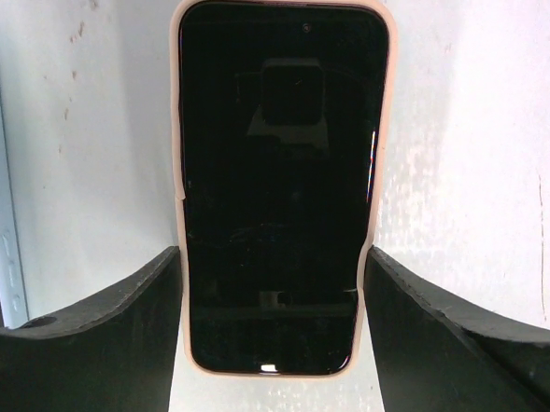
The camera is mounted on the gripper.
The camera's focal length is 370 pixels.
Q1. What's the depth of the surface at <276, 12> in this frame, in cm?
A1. That's 11.5 cm.

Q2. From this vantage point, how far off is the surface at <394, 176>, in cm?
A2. Its depth is about 14.9 cm.

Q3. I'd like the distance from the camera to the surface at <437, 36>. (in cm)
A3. Around 13.5 cm.

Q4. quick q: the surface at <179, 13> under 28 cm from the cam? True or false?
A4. True

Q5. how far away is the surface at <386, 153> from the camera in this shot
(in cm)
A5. The camera is 14.6 cm from the surface at <386, 153>.

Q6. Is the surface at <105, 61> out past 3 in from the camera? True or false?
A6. True

